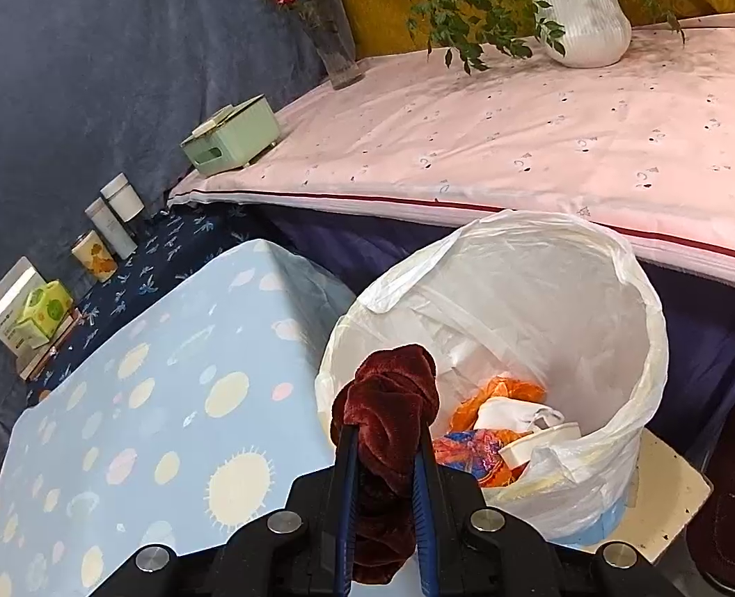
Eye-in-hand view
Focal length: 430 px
Which has the lower depth value, the point at 537,522 or the point at 214,495? Reply in plain English. Checking the point at 537,522 against the point at 214,495, the one with less depth is the point at 537,522.
In this picture, how far from the camera is the point at 731,479? Reply in plain English. The point at 731,479 is at a depth of 32.3 cm.
If I drew a straight line from the point at 694,168 to the point at 214,495, how long would it be? Reply in plain English. The segment joining the point at 694,168 and the point at 214,495 has a length of 47.9 cm.
Is it the case that the point at 694,168 is closer to the camera than the point at 178,92? Return a boolean. true
Which of the point at 107,385 and the point at 125,172 is the camera farther from? Reply in plain English. Between the point at 107,385 and the point at 125,172, the greater distance from the camera belongs to the point at 125,172.
Measure the straight-line distance from the point at 107,385 to the point at 125,172. Reply in plain English. The point at 125,172 lies at a distance from the point at 107,385 of about 78.1 cm.
